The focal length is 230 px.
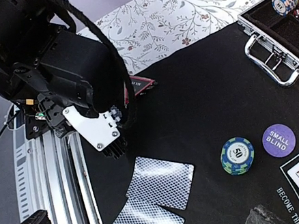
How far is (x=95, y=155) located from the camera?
0.364 meters

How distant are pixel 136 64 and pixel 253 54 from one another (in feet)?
0.695

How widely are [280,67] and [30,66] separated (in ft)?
1.119

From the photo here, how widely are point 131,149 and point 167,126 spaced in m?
0.062

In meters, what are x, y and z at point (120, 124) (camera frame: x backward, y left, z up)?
(-0.305, 0.038, -0.017)

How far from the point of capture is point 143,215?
0.293 metres

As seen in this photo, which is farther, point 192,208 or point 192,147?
point 192,147

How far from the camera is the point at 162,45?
0.432m

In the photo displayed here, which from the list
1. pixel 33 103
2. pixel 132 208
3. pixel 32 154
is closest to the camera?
pixel 132 208

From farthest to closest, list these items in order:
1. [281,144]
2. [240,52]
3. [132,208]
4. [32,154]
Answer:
[32,154] > [240,52] > [132,208] > [281,144]

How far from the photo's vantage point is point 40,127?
0.429m

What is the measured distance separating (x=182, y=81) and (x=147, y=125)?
0.305ft

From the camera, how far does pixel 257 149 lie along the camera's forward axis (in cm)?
28.3

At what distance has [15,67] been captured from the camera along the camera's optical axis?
0.185 metres

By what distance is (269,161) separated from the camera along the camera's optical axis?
27.0cm

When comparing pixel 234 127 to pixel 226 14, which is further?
pixel 226 14

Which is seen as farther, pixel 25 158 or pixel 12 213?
pixel 25 158

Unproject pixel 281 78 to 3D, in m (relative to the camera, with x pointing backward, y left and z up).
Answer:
(-0.313, -0.202, 0.049)

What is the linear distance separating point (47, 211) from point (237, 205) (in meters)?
0.296

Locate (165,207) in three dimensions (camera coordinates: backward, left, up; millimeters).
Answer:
(-289, -21, -125)

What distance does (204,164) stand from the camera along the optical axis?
30.0 centimetres

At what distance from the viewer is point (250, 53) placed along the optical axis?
0.352 metres

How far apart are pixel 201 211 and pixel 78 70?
0.222 meters
